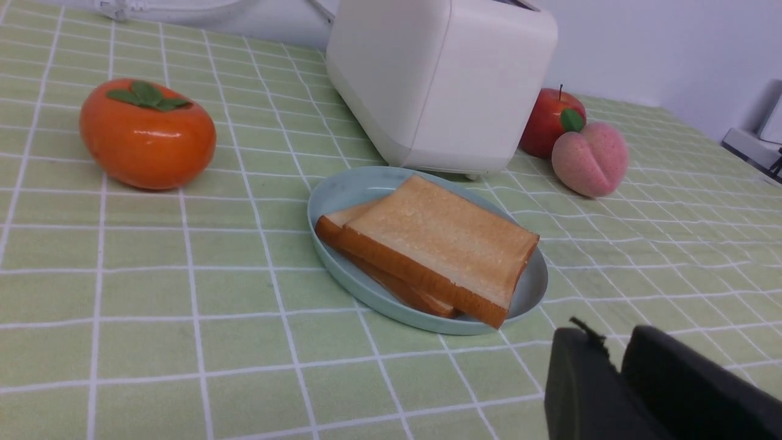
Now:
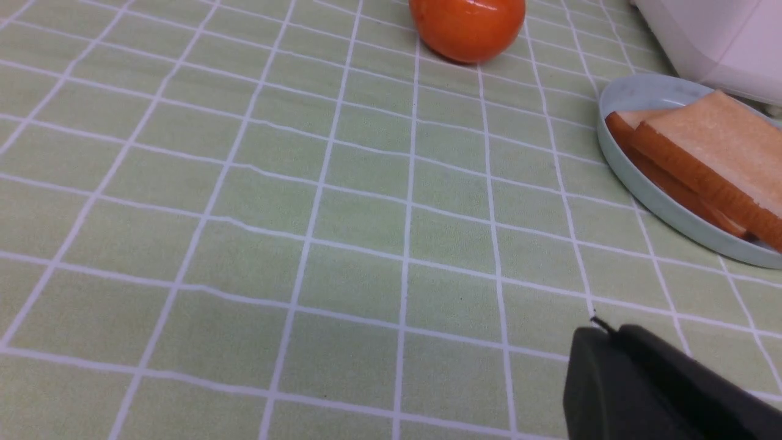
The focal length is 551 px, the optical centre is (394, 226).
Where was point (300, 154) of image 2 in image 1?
out of view
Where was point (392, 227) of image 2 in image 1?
[69, 423]
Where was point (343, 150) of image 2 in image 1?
[2, 336]
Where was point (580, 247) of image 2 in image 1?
[303, 370]
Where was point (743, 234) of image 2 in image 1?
[450, 312]
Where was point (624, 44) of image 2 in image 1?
[336, 137]
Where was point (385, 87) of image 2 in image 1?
[61, 238]
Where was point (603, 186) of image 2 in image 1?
[323, 292]
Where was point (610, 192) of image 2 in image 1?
[330, 297]
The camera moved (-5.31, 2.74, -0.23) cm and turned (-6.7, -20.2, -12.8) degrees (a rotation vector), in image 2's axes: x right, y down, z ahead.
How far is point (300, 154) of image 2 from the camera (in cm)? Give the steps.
Same point in image 1: out of view, so can't triangulate
Depth ~ 27.2 cm
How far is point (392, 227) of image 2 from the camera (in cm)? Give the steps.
Same point in image 1: (69, 423)
Lens distortion: small
Corrected for the turn = (69, 423) rotated by (6.7, 20.2, 12.8) degrees = (275, 288)
Shift in x = 275 - 392 = -117 px
Pixels from centre = 275 - 394 = -119 px
Depth = (focal length * move right - pixels from centre * move ahead) / shift = (551 * (-5.31) - (-119) * (-0.23)) / (-117) = (-2925.81 - 27.37) / (-117) = -2953.18 / (-117) = 25.2 cm
